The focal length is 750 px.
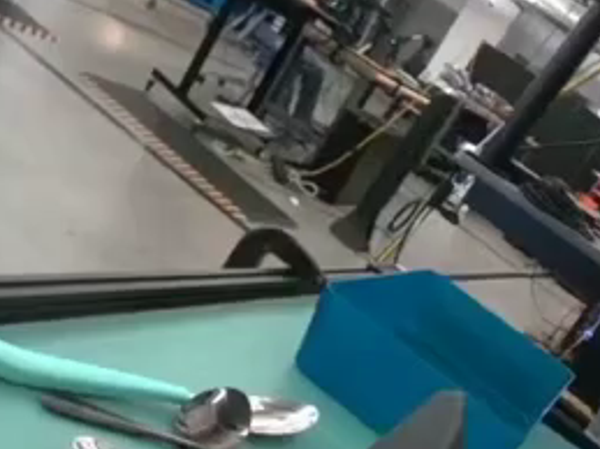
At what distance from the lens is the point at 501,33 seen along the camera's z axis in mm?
4471

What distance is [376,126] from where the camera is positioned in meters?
4.314

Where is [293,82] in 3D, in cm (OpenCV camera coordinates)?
(-1.4, -82.7, 460.8)

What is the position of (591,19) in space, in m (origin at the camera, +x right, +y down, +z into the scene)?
(0.452, -0.324, 1.133)

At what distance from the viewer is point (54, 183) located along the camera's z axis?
2.924 meters

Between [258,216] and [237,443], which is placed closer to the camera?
[237,443]

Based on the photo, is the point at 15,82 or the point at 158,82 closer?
the point at 15,82

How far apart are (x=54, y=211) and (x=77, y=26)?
252.8cm

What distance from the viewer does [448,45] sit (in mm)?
4632

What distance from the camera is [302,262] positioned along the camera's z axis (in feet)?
2.304

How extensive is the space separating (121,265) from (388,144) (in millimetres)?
2047

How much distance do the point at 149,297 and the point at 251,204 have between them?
3.266 m

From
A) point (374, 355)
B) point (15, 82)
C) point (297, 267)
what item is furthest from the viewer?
point (15, 82)

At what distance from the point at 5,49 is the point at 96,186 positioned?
125.2 cm

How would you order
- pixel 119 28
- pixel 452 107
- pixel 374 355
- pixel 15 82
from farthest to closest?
1. pixel 119 28
2. pixel 452 107
3. pixel 15 82
4. pixel 374 355

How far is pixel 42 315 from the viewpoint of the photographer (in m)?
0.466

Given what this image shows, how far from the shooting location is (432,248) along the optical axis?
12.615 ft

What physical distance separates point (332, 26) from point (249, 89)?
0.836 metres

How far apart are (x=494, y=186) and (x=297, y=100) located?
3.550m

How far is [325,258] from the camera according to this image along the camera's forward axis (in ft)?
11.713

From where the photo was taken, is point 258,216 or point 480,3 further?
point 480,3

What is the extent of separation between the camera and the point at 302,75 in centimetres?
459.2

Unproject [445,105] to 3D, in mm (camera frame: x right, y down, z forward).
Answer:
(768, -627, 3939)
